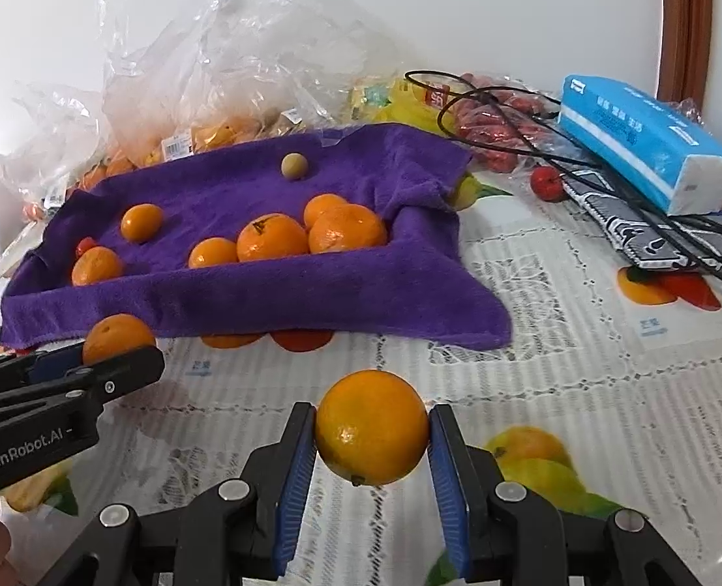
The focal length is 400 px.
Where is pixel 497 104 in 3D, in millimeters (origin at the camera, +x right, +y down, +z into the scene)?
(131, -186, 346)

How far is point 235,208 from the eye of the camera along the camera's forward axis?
1.080ft

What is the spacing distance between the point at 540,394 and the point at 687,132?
0.241 m

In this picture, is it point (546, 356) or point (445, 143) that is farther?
point (445, 143)

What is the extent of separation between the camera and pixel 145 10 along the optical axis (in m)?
0.394

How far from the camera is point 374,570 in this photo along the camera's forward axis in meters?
0.116

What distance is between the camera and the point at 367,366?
0.626 ft

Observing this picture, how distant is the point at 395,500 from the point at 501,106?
14.00 inches

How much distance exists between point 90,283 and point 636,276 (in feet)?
1.195

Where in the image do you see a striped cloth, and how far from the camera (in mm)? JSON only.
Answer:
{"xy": [684, 238], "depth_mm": 202}

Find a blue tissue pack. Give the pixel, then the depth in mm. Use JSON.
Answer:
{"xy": [642, 150], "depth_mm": 236}

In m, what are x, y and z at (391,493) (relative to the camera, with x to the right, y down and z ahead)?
(0.012, 0.078, 0.142)

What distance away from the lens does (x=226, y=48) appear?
33.4 centimetres

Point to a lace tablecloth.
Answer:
(593, 392)

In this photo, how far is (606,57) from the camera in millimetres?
407

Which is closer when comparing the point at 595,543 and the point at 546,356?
the point at 595,543

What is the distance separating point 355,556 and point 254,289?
138 millimetres

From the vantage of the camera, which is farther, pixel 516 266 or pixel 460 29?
pixel 460 29

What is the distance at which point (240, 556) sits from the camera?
6.2 centimetres

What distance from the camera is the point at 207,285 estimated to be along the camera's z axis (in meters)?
0.207
